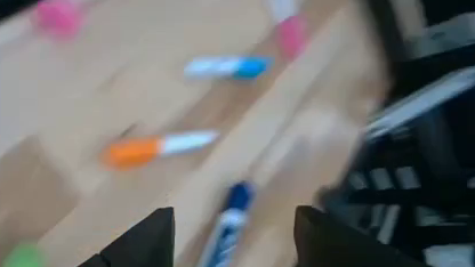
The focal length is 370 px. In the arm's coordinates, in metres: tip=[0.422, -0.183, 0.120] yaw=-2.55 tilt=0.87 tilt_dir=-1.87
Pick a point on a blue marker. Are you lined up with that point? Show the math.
Blue marker: at (219, 242)
Spot straight below the gripper: (65, 223)
Gap right in the image ≈ 0.107 m
Gap up in the image ≈ -0.014 m
Image right, in the arm's axes = (cos(yaw), sin(yaw)) = (cos(-2.55), sin(-2.55)) = (-0.830, -0.558)
Image up, in the arm's axes = (-sin(yaw), cos(yaw)) = (0.558, -0.830)
Move = gap right × image right + gap up × image up = 0.107 × (-0.830, -0.558) + (-0.014) × (0.558, -0.830) = (-0.097, -0.048) m
Goal = tip + move = (0.422, -0.183) + (-0.097, -0.048) = (0.325, -0.231) m
Length of the move = √((-0.097)² + (-0.048)²) = 0.108 m
Lined up (within 0.02 m)? 0.108 ≥ 0.02, so no
